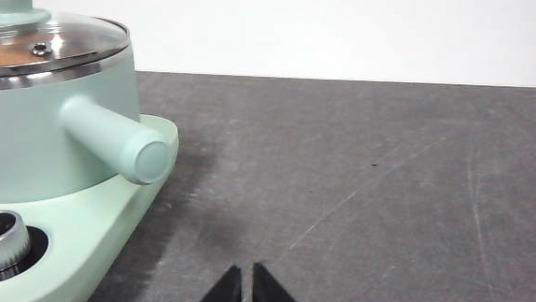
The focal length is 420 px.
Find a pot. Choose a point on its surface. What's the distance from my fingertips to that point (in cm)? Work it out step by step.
Where the fingertips would meet: pixel (248, 279), depth: about 12.3 cm
Pot: pixel (41, 123), depth: about 26.6 cm
Forward = object depth - fingertip depth = 26.6 - 12.3 = 14.3 cm
Right of the fingertips: about -12.9 cm
Down from the fingertips: about -6.4 cm
Distance = sqrt(forward^2 + right^2 + down^2) = sqrt(14.3^2 + (-12.9)^2 + (-6.4)^2) = 20.3 cm
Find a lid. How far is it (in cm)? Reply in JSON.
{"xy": [16, 38], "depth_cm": 27.0}
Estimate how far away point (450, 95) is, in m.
0.636
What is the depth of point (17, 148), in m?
0.269
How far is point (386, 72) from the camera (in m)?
0.681
